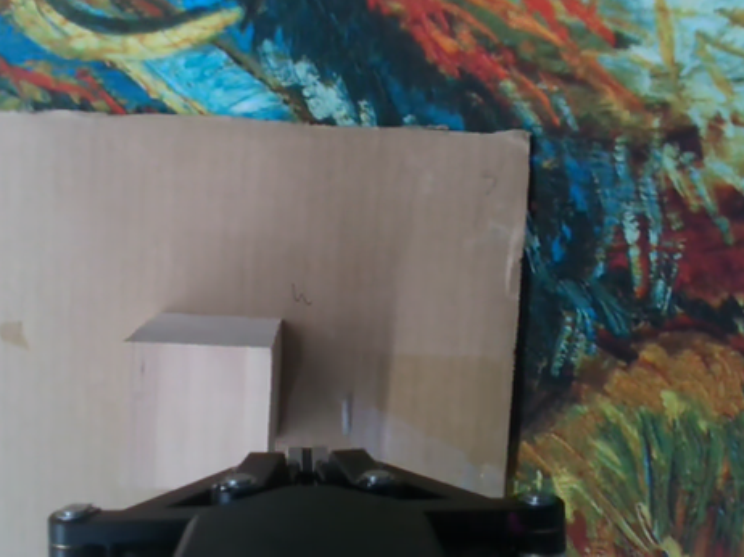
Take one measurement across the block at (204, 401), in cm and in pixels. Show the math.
Actual size ~ 5.5 cm
Edges: (136, 401), (277, 401)
Apparent size = 277 - 136 = 141 px
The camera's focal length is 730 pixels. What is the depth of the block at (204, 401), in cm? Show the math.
Distance from the camera = focal length * actual size / apparent size = 730 * 5.5 / 141 = 28.5 cm
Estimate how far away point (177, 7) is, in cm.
32.7
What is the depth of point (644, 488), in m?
0.355
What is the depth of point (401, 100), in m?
0.330
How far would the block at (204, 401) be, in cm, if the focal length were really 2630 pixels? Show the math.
Distance from the camera = focal length * actual size / apparent size = 2630 * 5.5 / 141 = 102.6 cm
